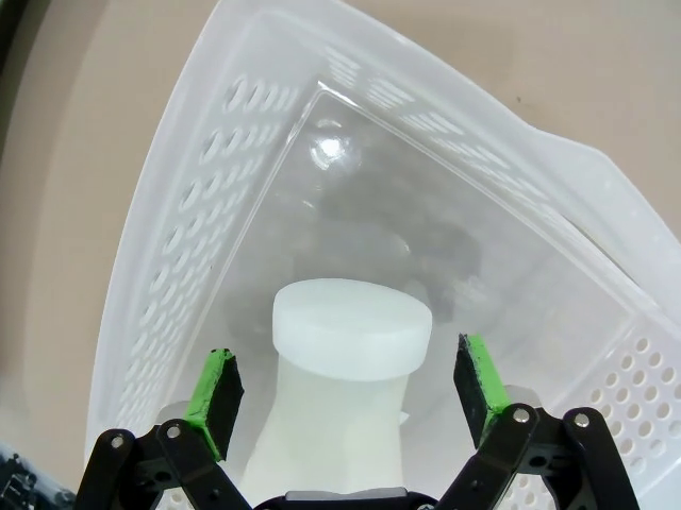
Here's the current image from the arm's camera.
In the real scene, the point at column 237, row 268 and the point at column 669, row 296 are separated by 15.1 cm, point to point.
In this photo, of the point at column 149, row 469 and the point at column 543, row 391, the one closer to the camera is the point at column 149, row 469.
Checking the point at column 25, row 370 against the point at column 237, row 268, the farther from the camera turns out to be the point at column 25, row 370.
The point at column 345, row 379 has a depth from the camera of 10.7 cm.
